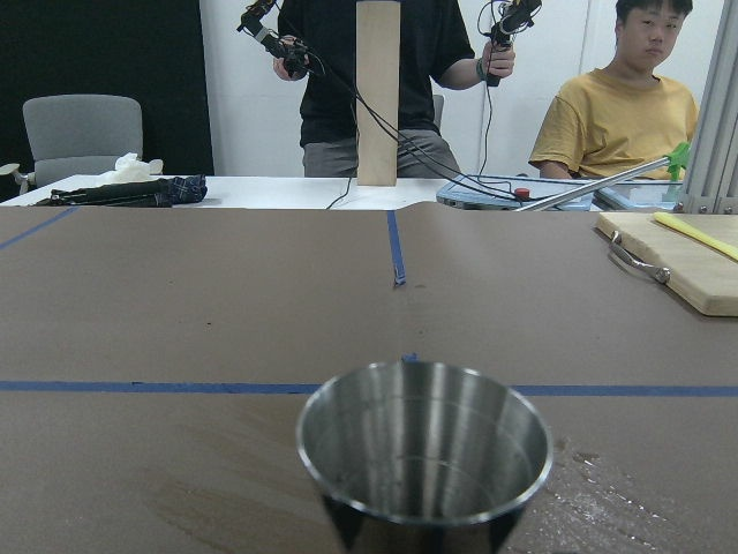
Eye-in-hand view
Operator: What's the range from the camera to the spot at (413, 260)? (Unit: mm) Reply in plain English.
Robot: That's 525 mm.
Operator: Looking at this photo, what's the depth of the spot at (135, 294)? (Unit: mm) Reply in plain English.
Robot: Looks like 444 mm.
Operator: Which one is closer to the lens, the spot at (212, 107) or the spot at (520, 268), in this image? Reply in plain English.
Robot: Going with the spot at (520, 268).
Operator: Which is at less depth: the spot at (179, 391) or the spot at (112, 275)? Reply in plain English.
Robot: The nearer one is the spot at (179, 391).
